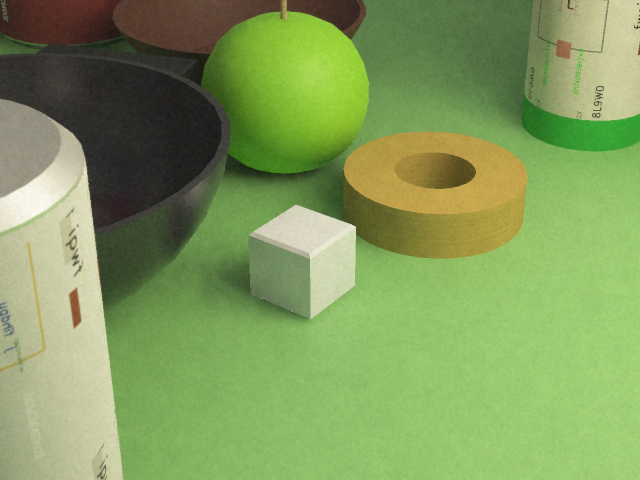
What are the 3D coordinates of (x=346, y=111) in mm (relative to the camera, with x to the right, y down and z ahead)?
(11, -52, 446)

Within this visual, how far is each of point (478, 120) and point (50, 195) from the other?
0.345m

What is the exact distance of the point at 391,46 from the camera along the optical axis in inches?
23.96

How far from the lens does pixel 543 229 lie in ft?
1.423

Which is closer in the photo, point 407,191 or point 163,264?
point 163,264

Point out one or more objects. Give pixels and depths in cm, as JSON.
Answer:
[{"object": "block", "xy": [302, 261], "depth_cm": 36.9}]

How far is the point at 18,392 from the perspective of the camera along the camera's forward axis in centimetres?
21.1

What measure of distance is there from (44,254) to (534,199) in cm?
28.7

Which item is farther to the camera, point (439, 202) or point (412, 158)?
point (412, 158)

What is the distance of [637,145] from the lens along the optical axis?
19.67 inches

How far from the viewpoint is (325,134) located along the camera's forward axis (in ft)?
1.459

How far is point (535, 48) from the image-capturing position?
492 mm

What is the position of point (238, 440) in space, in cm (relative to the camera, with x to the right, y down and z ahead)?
(-2.4, 5.9, 32.6)

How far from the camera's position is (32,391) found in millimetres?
214

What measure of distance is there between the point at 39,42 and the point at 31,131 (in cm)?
39.6

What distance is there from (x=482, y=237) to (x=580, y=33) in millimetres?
114

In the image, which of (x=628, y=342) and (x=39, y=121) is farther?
(x=628, y=342)

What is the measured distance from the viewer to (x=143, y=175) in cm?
42.8
